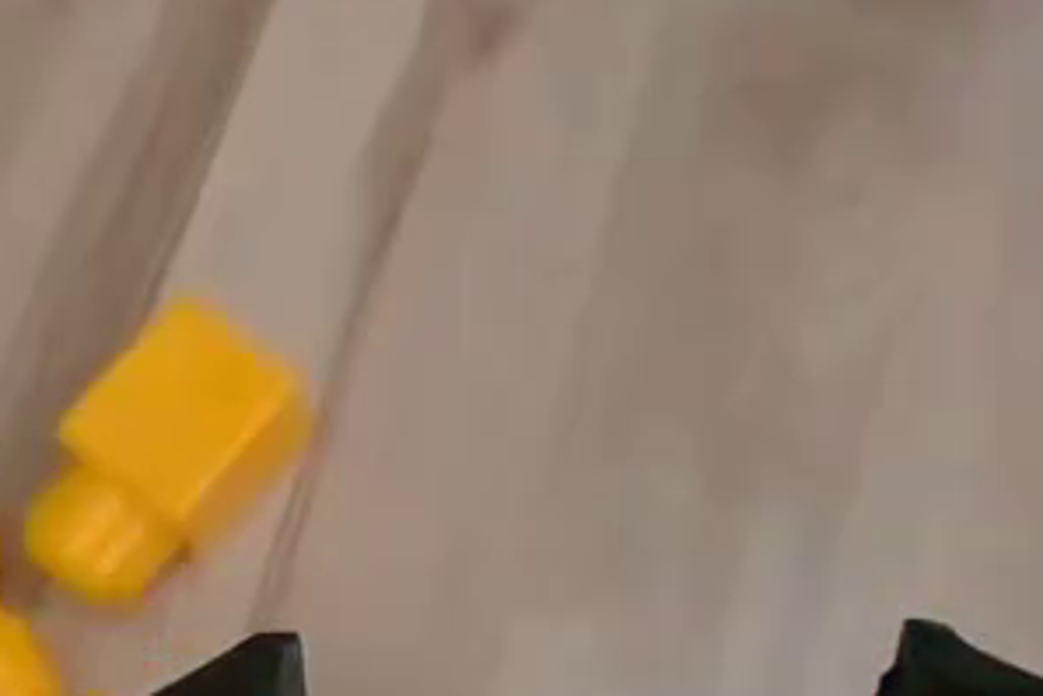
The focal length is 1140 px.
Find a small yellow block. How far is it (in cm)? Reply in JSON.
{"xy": [187, 424], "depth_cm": 21.7}
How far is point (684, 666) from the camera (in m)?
0.25
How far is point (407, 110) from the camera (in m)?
0.28
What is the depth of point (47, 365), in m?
0.25
